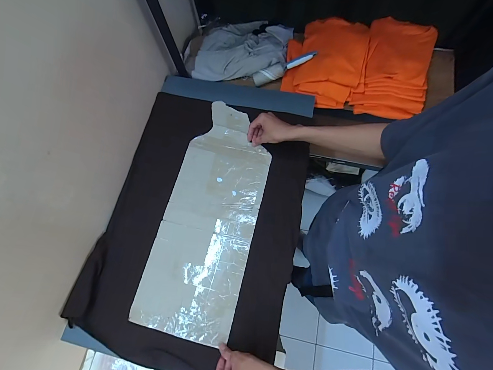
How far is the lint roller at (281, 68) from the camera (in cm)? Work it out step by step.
Endpoints: (253, 81), (316, 54)
True span ~ 23.2 cm
Apparent span = sqrt((316 - 253)**2 + (81 - 54)**2) = 69 px
Focal length ~ 230 px
Depth = focal length * true span / apparent span = 230 * 23.2 / 69 = 77.3 cm
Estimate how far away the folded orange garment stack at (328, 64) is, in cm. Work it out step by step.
Endpoints: (331, 17), (331, 108)
True span ~ 30.6 cm
Apparent span = 108 - 17 = 91 px
Depth = focal length * true span / apparent span = 230 * 30.6 / 91 = 77.3 cm
